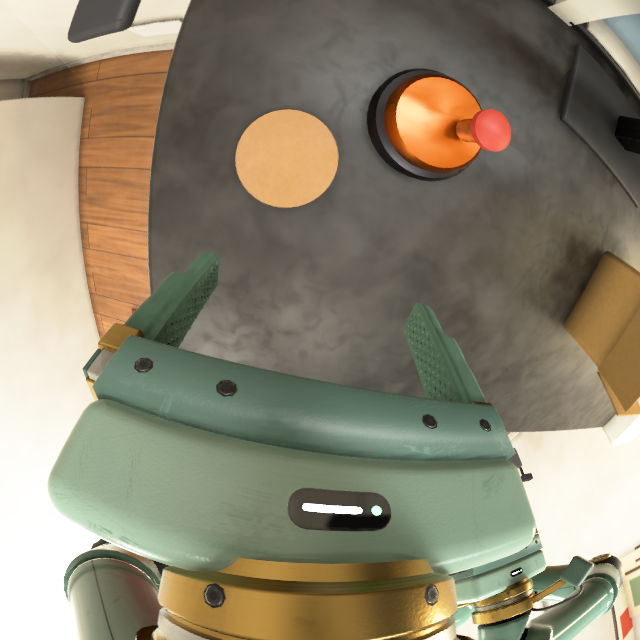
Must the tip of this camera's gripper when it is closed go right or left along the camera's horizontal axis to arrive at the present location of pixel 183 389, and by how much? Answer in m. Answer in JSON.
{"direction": "left", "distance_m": 0.028}

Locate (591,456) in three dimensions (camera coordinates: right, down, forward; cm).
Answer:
(177.7, 89.3, 105.4)

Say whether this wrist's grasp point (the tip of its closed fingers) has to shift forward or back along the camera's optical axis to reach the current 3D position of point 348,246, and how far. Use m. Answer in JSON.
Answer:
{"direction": "forward", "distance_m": 0.111}

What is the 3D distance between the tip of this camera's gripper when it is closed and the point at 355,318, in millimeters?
165

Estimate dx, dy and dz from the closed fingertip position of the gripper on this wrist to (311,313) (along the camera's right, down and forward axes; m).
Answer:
(-0.008, 0.008, 0.155)

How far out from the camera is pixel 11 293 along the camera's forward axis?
577mm

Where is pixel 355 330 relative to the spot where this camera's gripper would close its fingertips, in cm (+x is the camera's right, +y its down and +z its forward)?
(4.2, 2.7, 16.8)

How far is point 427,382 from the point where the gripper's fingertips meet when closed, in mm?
74

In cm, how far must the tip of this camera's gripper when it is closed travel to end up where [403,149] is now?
13.1

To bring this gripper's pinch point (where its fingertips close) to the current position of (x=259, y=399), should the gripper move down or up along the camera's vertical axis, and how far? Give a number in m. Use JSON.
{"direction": "down", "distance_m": 0.032}

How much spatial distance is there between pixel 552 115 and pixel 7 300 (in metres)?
1.450

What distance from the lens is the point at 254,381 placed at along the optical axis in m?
0.062

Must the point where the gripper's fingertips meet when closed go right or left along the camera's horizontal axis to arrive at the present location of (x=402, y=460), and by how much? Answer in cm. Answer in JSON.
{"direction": "right", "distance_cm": 2.0}

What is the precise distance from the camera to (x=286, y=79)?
173 mm

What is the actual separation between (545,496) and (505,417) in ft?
6.225

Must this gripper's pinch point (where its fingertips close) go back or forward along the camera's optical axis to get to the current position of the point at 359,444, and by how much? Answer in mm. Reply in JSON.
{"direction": "back", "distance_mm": 97}

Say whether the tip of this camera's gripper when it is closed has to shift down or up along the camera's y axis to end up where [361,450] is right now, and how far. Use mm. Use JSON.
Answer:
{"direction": "down", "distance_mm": 42}

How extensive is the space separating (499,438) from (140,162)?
1.222 metres

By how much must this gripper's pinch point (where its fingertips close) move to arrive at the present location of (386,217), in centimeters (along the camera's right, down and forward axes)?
(6.3, -8.1, 9.4)

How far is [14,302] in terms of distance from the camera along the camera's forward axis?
600 mm
